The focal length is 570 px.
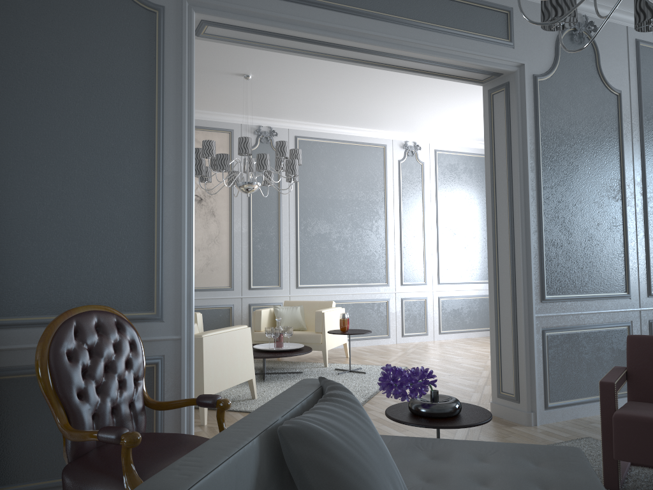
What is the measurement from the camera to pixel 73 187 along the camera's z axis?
7.88 ft

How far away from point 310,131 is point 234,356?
3689 millimetres

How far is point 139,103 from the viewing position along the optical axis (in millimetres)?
2540

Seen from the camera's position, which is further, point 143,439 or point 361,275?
point 361,275

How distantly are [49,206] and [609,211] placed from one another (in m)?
3.40

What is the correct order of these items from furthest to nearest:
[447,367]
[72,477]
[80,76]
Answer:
[447,367], [80,76], [72,477]

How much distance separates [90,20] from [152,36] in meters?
0.26

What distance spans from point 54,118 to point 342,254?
16.0ft

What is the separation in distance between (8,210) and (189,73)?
0.99 meters

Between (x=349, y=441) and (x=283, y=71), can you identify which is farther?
(x=283, y=71)

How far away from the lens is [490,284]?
3732mm

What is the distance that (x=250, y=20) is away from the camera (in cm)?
281

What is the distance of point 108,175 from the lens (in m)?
2.46

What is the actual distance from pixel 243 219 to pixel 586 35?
3.99 meters

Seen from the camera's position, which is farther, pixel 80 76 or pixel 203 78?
pixel 203 78

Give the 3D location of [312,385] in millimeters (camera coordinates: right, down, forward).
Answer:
(-35, 367, 1385)

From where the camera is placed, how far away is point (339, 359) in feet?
19.9

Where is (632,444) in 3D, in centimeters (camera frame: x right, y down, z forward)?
(121, 83, 225)

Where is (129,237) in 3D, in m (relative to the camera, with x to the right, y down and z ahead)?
(-0.87, 0.01, 2.49)

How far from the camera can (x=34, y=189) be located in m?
2.34

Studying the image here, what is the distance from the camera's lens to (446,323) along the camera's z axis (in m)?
7.63

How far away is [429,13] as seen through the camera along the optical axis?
3271mm

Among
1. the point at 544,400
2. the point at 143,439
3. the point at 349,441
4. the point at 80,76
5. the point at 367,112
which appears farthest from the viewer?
the point at 367,112
